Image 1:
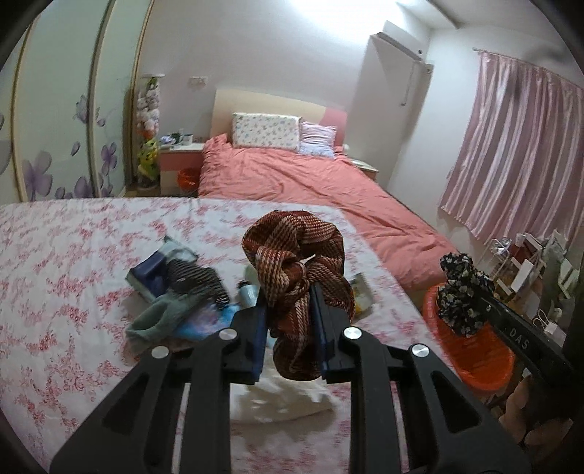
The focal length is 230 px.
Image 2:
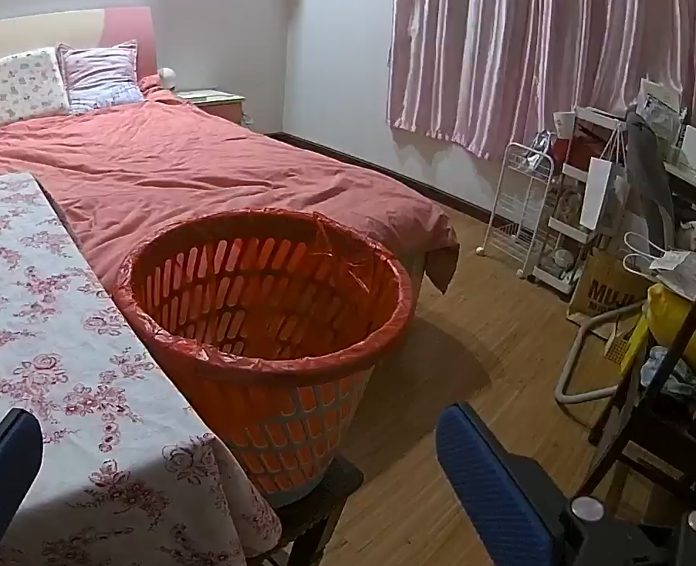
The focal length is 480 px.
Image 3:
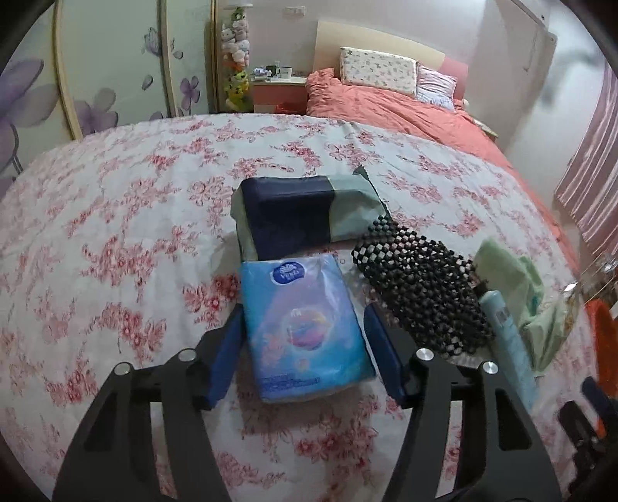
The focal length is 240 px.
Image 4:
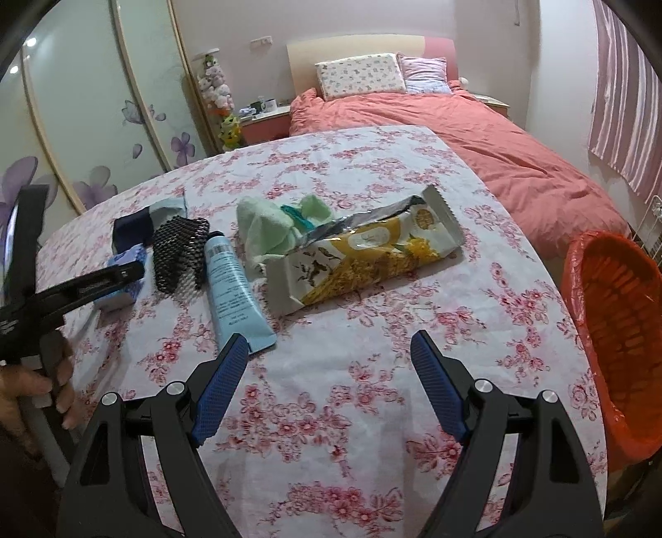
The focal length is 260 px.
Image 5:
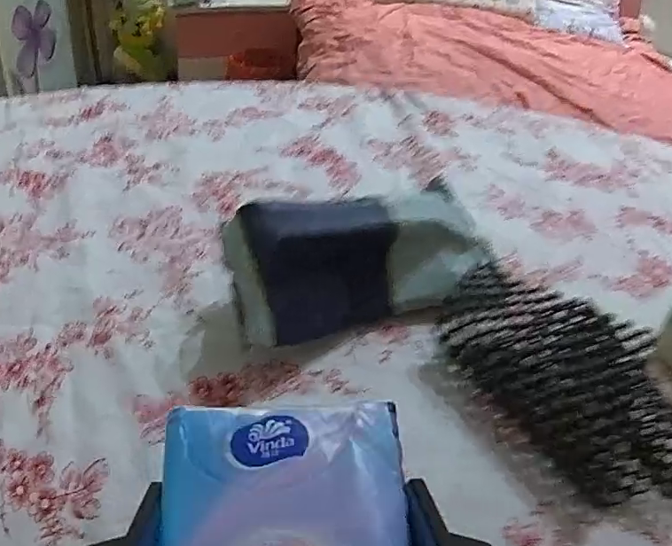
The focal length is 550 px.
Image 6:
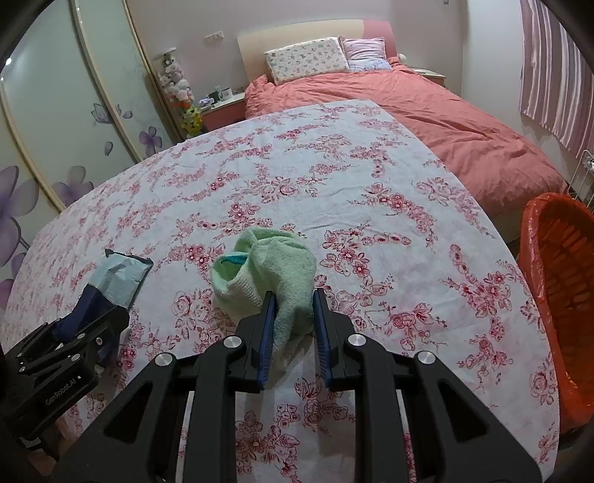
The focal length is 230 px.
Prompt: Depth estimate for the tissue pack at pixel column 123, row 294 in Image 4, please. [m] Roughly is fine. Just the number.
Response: 0.2

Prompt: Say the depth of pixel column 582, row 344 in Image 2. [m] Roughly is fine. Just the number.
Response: 1.7

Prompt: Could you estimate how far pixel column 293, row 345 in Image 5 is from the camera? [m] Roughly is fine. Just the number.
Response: 0.2

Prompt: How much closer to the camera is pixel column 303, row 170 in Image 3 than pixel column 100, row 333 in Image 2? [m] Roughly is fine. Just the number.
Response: 0.1

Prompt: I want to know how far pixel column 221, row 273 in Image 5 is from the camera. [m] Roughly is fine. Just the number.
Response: 0.2

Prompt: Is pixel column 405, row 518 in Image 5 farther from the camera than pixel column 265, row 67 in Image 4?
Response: No

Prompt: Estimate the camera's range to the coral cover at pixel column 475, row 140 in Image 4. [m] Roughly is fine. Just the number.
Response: 0.9

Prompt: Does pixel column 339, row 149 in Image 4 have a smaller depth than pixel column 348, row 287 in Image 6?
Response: No

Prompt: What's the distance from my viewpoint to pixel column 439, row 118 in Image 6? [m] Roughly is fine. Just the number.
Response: 0.8

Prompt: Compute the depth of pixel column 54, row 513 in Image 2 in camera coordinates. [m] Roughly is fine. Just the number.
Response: 0.2

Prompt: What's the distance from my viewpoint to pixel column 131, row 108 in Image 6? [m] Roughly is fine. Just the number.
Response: 1.2

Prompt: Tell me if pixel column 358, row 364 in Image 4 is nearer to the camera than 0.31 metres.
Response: Yes

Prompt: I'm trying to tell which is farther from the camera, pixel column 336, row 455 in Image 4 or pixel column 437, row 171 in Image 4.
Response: pixel column 437, row 171 in Image 4

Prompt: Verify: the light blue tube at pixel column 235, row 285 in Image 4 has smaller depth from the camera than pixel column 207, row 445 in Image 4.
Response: No

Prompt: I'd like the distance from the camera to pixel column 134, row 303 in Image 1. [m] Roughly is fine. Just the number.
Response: 0.2

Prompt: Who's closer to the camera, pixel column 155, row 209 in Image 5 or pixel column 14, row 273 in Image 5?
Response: pixel column 14, row 273 in Image 5

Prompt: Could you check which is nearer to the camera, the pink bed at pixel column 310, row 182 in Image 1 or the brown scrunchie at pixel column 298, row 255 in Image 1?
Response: brown scrunchie

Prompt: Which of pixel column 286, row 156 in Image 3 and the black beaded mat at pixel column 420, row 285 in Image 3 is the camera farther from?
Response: pixel column 286, row 156 in Image 3

